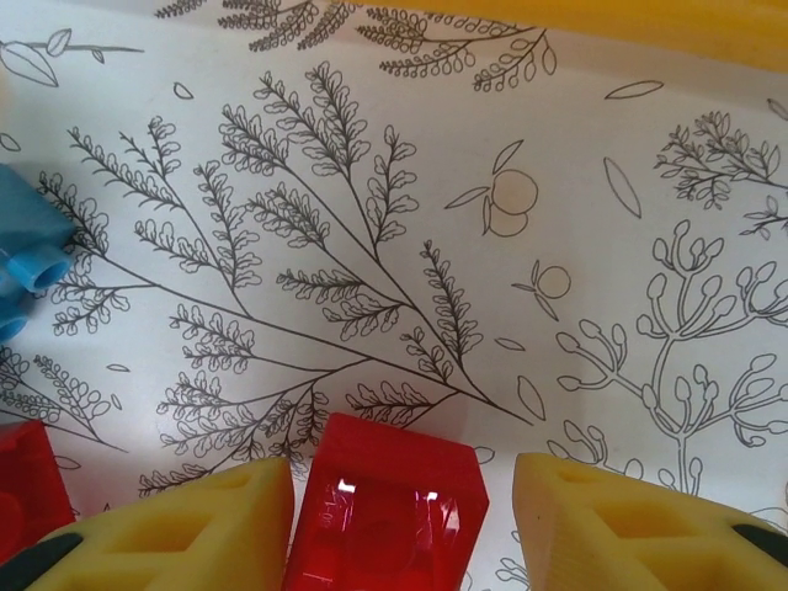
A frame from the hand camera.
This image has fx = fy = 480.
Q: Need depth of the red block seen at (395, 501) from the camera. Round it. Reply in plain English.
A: The range from the camera to the red block seen at (395, 501) is 3 inches.
